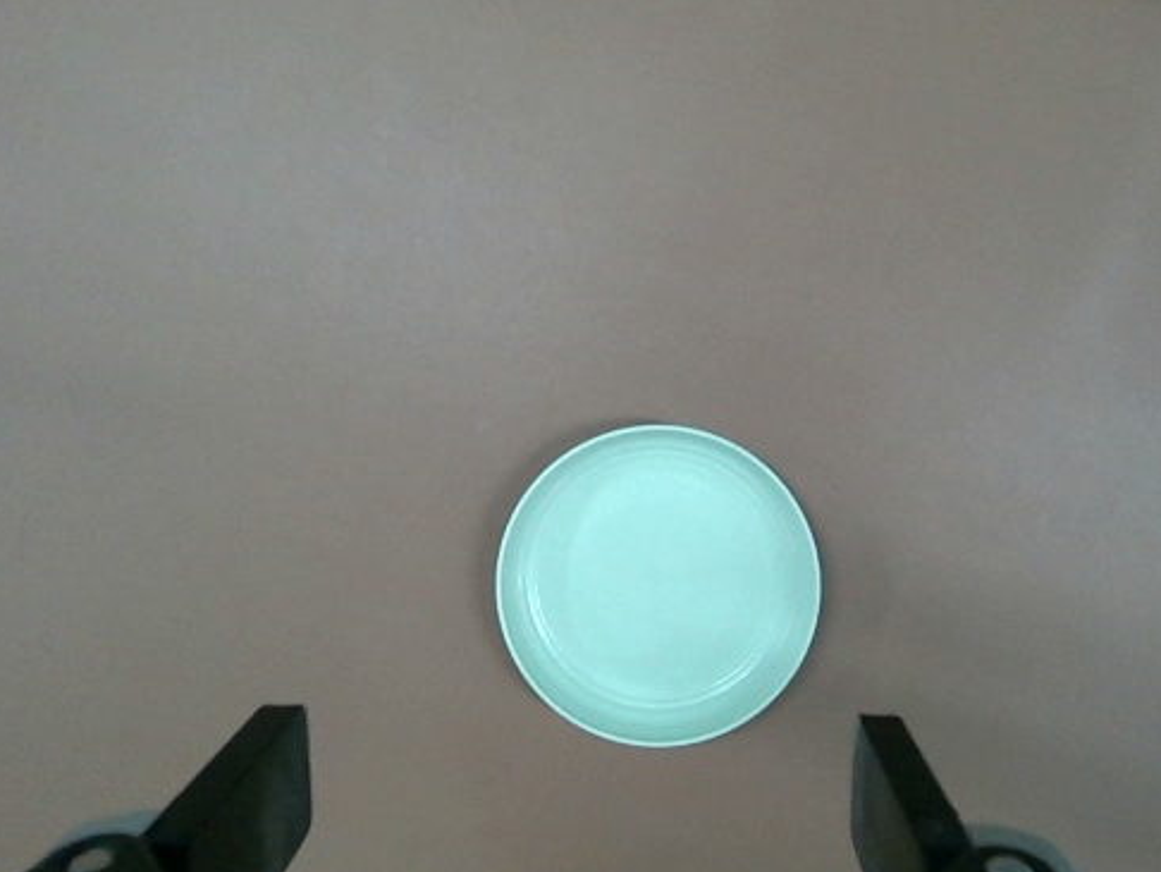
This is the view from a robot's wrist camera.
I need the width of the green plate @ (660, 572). 20cm
